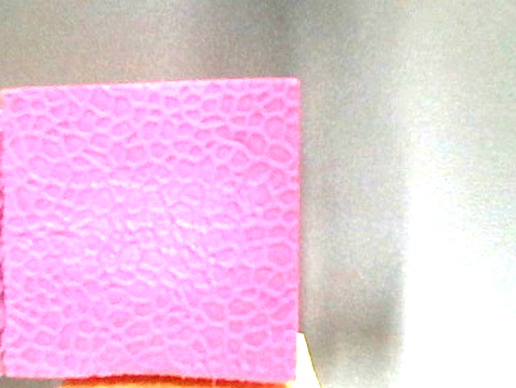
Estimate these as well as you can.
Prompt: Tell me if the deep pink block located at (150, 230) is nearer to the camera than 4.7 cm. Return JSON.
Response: {"answer": false}

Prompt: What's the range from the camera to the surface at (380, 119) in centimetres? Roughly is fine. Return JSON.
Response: {"answer_cm": 17}

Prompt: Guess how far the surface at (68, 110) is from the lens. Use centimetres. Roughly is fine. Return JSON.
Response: {"answer_cm": 11}

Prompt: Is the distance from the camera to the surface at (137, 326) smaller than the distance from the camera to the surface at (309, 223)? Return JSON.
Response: {"answer": true}

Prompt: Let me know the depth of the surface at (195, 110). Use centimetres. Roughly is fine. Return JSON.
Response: {"answer_cm": 11}

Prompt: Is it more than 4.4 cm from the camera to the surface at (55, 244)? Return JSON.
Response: {"answer": true}

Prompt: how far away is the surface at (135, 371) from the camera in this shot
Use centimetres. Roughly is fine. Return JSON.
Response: {"answer_cm": 11}

